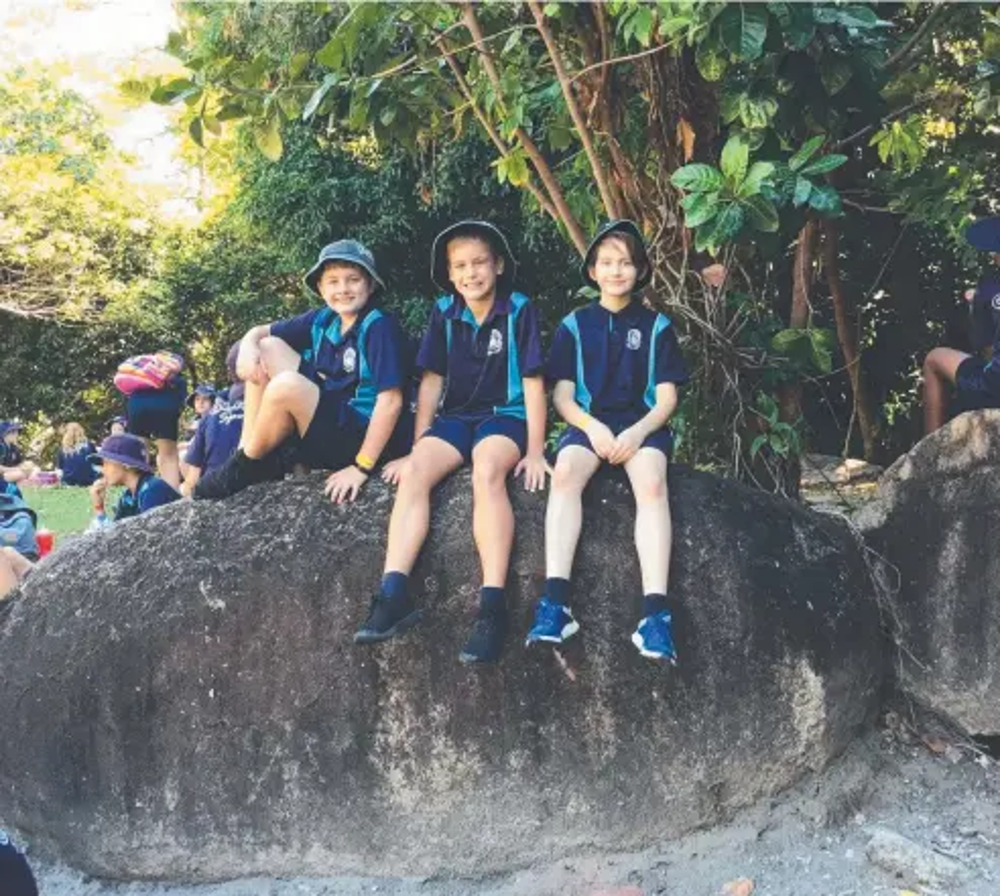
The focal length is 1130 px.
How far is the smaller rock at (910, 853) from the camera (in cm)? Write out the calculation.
Opposite edges: (867, 830), (965, 876)
Actual span ≈ 35.8 cm
Apparent span = sqrt((965 - 867)^2 + (876 - 830)^2) = 108 px
Depth = focal length * actual span / apparent span = 1130 * 35.8 / 108 = 374.6 cm
